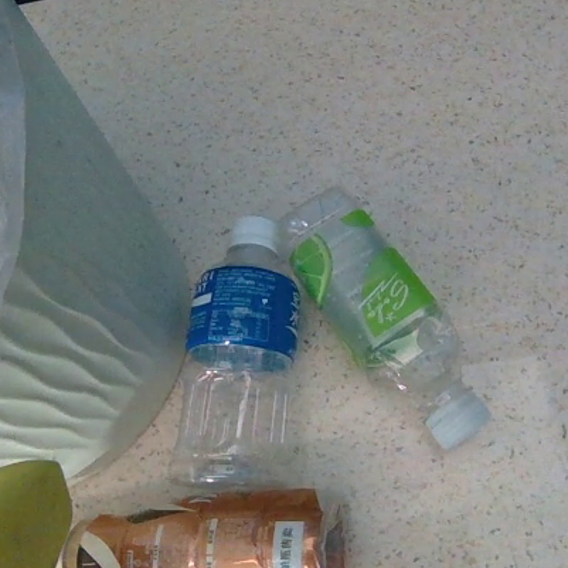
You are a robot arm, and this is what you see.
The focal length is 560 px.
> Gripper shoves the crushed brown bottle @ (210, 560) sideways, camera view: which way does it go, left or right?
left
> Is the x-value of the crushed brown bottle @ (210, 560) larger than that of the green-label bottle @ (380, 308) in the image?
no
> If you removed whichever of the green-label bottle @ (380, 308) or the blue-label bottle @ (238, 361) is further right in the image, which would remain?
the blue-label bottle
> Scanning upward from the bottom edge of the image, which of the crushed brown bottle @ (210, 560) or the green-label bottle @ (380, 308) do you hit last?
the green-label bottle
